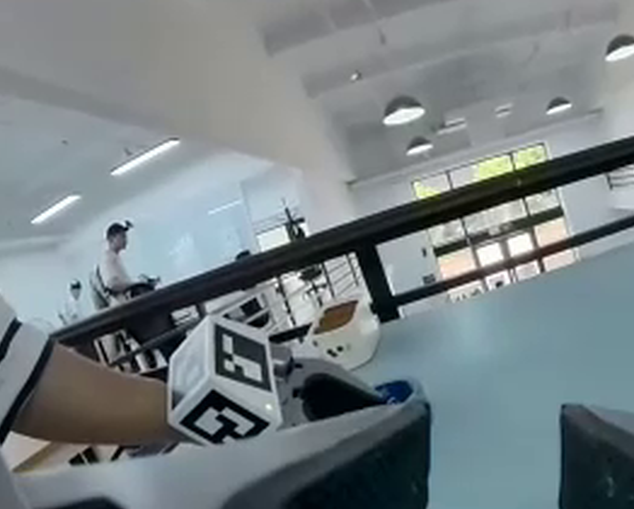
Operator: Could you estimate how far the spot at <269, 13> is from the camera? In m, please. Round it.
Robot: About 4.01 meters
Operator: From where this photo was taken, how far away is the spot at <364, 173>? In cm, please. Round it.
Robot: About 691 centimeters
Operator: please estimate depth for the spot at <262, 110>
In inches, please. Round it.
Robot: About 177 inches
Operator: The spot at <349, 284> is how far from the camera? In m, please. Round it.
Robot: About 6.06 meters
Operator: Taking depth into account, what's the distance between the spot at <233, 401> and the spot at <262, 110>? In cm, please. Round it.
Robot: About 464 centimeters
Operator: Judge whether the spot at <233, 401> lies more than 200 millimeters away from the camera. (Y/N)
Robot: Y
